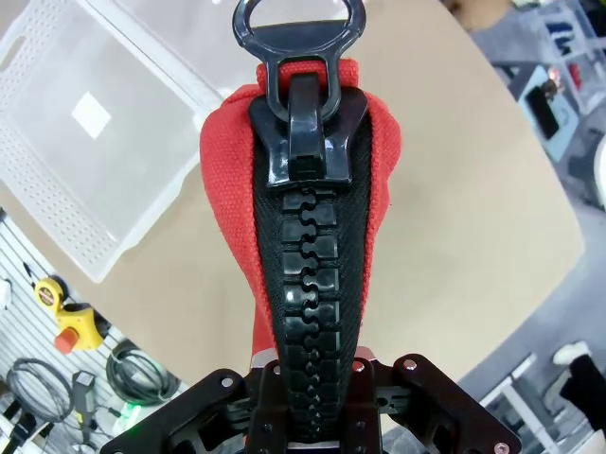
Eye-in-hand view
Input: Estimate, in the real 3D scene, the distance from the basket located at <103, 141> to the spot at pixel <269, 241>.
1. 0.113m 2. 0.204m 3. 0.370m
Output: 3
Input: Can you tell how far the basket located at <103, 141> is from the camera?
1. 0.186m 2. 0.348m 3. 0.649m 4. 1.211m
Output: 2
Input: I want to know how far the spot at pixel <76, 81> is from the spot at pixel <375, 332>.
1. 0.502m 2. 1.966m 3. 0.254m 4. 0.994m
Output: 1
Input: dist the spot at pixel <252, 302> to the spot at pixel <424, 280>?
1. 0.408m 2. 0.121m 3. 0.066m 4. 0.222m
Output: 4
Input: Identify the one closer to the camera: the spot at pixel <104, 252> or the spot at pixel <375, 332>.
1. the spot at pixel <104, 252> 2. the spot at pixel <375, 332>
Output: 1
